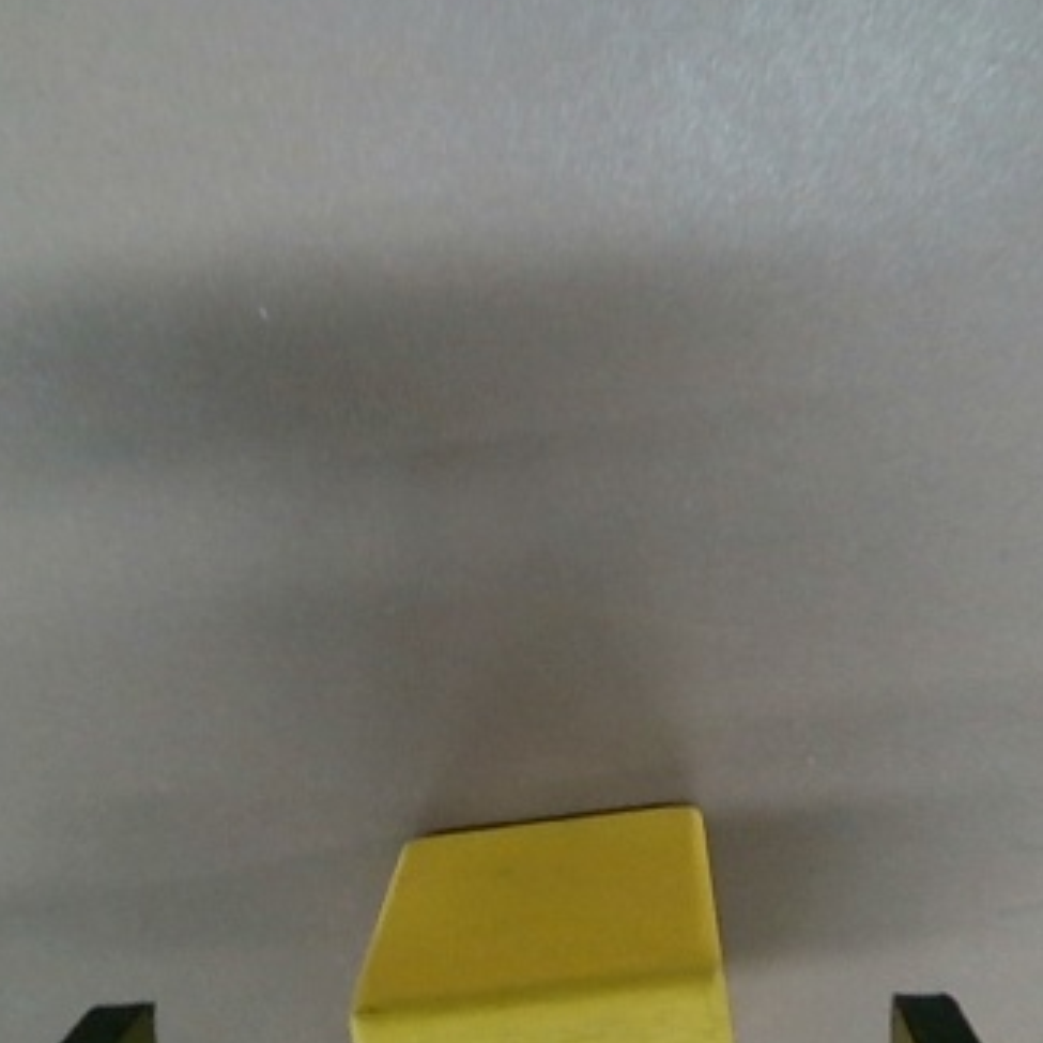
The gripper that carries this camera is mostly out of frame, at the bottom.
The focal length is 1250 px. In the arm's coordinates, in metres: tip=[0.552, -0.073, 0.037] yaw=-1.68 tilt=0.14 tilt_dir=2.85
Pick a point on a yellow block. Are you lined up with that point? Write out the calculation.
Yellow block: at (540, 1022)
Going straight down, the gripper lands at: (525, 1021)
Gap right in the image: about 0.002 m
Gap up in the image: about 0.000 m
Image right, in the arm's axes = (cos(yaw), sin(yaw)) = (cos(-1.68), sin(-1.68)) = (-0.109, -0.994)
Image up, in the arm's axes = (-sin(yaw), cos(yaw)) = (0.994, -0.109)
Move = gap right * image right + gap up * image up = 0.002 * (-0.109, -0.994) + 0.000 * (0.994, -0.109) = (0.000, -0.002) m
Target = tip + move = (0.552, -0.073) + (0.000, -0.002) = (0.552, -0.075) m
Length of the move = sqrt(0.000^2 + (-0.002)^2) = 0.002 m
Lined up (within 0.02 m)? 0.002 < 0.02, so yes
